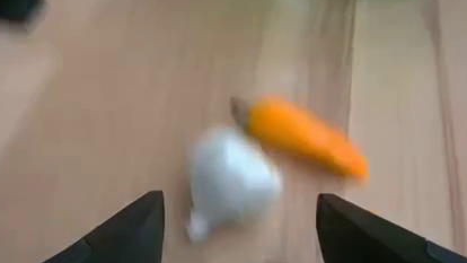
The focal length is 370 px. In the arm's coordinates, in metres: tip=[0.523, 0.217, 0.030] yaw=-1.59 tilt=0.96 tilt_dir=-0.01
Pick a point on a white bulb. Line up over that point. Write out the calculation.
White bulb: pixel (236, 183)
Spot straight below the gripper: (240, 240)
Error right in the picture: about -0.002 m
Error up in the picture: about 0.011 m
Picture right, in the arm's axes = (cos(yaw), sin(yaw)) = (cos(-1.59), sin(-1.59)) = (-0.019, -1.000)
Picture up, in the arm's axes = (-sin(yaw), cos(yaw)) = (1.000, -0.019)
Move = error right * picture right + error up * picture up = -0.002 * (-0.019, -1.000) + 0.011 * (1.000, -0.019) = (0.011, 0.002) m
New position = tip + move = (0.523, 0.217) + (0.011, 0.002) = (0.534, 0.219) m
Distance to move = sqrt(0.011^2 + 0.002^2) = 0.011 m
Already lined up (within 0.02 m)? 0.011 < 0.02, so yes
